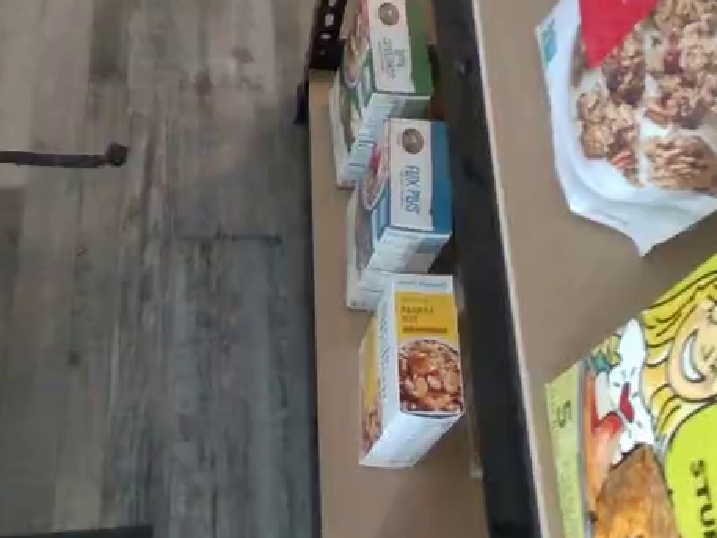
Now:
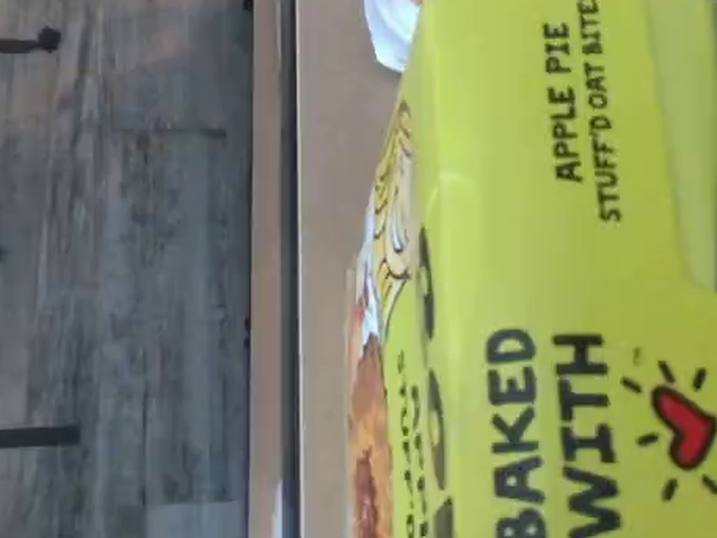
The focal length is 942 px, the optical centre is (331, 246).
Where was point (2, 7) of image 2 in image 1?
[72, 124]
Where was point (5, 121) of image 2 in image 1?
[76, 231]
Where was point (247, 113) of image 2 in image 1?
[301, 221]
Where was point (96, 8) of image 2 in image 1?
[158, 125]
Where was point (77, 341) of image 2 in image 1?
[148, 442]
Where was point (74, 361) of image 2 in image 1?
[146, 462]
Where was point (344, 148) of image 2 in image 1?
[549, 284]
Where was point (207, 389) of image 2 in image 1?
[274, 488]
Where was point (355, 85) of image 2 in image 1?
[551, 231]
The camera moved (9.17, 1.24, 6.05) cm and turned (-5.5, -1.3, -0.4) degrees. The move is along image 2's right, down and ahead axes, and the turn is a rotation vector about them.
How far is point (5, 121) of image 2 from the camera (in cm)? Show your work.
In image 1: (76, 231)
Lens distortion: small
Without the rotation = (76, 231) rotated by (5.5, 1.3, 0.4) degrees = (98, 139)
Disparity in x = 98 - 5 = 93 px
Pixels from centre = 98 - 331 = -233 px
Depth = (focal length * move right - pixels from centre * move ahead) / disparity = (942 * 9.17 - (-233) * 6.05) / 93 = (8638.14 - (-1409.65)) / 93 = 10047.79 / 93 = 108.0 cm
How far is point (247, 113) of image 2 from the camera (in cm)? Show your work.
In image 1: (301, 221)
Lens distortion: small
Without the rotation = (301, 221) rotated by (5.5, 1.3, 0.4) degrees = (323, 130)
Disparity in x = 323 - 247 = 76 px
Pixels from centre = 323 - 331 = -8 px
Depth = (focal length * move right - pixels from centre * move ahead) / disparity = (942 * 9.17 - (-8) * 6.05) / 76 = (8638.14 - (-48.4)) / 76 = 8686.54 / 76 = 114.3 cm
